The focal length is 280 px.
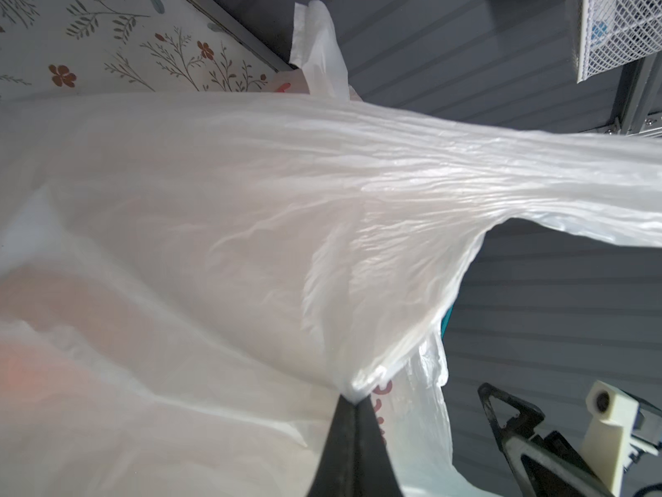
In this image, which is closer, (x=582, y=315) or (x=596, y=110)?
(x=596, y=110)

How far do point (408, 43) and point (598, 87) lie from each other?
1.141ft

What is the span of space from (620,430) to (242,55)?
561mm

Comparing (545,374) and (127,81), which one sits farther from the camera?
(545,374)

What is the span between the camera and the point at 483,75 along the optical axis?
445mm

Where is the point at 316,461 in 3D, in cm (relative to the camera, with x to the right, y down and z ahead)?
(-0.7, 10.5, 14.8)

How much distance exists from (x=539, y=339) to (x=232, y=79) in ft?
2.40

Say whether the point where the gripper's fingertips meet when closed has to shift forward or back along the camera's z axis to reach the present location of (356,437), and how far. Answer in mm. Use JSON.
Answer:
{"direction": "back", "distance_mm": 23}

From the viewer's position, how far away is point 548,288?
0.58 m

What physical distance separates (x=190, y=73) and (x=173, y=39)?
1.23 inches

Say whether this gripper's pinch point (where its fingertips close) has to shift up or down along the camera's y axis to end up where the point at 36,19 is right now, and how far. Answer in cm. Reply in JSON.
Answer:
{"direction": "up", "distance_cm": 22.0}

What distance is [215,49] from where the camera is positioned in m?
0.35

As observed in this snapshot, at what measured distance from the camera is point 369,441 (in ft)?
0.23

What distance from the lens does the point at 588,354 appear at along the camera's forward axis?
0.52 metres

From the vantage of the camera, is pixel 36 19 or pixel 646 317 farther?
pixel 646 317

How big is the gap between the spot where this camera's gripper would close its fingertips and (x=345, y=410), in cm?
1.3

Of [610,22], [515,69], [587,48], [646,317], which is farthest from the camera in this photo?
[646,317]

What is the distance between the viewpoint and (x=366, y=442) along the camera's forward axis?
0.07 metres

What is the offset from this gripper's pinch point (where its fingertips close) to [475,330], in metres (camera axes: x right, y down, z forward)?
(0.354, 0.142, 0.573)

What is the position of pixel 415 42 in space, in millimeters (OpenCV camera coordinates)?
(126, -284, 401)

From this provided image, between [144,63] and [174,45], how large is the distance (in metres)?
0.04

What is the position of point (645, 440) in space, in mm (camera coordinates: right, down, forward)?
(279, 159, 224)

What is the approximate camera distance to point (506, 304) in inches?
24.82

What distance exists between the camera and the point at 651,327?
0.47m

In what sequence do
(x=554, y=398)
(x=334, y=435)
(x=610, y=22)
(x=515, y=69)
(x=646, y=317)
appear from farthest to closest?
(x=554, y=398)
(x=646, y=317)
(x=515, y=69)
(x=610, y=22)
(x=334, y=435)

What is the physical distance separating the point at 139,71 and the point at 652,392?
0.88 m

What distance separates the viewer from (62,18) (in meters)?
0.25
